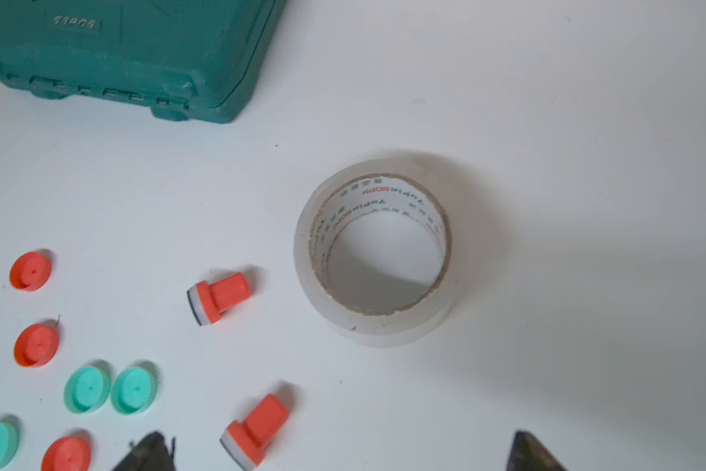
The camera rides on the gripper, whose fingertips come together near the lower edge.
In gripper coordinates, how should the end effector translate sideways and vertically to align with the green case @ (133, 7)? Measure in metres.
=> It's 0.162 metres left and 0.078 metres up.
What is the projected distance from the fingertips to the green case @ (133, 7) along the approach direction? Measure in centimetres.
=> That'd be 30.3 centimetres.
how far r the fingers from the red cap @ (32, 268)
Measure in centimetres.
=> Approximately 31.7 centimetres.
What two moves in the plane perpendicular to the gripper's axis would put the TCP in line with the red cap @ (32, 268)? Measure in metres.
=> You'd move 0.229 metres left and 0.083 metres down.
